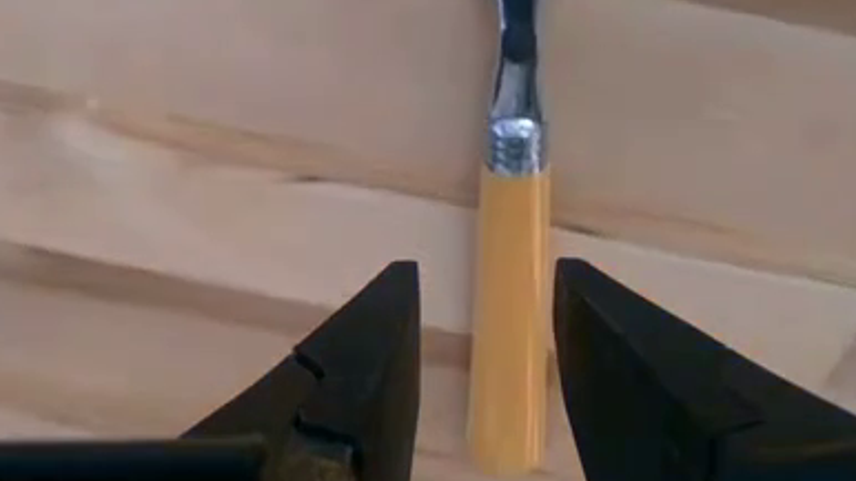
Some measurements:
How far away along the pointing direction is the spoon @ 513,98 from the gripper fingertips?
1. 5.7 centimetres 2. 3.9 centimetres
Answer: 2
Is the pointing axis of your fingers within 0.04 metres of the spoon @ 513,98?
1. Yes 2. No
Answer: 1
